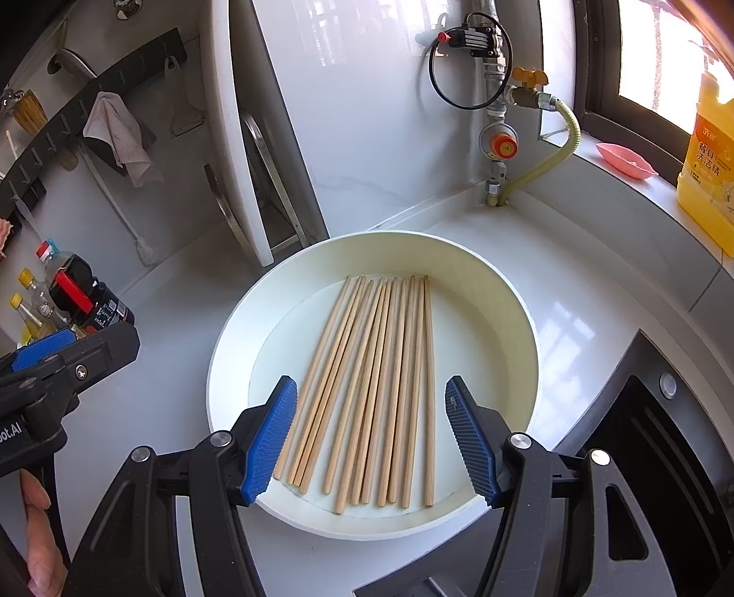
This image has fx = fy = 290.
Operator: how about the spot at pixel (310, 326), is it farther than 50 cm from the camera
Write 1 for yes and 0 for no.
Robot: 0
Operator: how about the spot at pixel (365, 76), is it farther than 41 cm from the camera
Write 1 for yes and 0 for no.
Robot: 0
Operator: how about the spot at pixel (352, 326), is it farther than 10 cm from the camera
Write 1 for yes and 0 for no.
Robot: 1
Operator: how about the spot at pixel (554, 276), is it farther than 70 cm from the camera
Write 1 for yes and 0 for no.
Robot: 0
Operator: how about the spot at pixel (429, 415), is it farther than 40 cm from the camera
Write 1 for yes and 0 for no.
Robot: 0
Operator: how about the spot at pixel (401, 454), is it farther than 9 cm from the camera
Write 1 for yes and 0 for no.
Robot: 1
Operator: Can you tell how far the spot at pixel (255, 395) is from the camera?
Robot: The camera sees the spot at pixel (255, 395) at a depth of 27.4 cm.
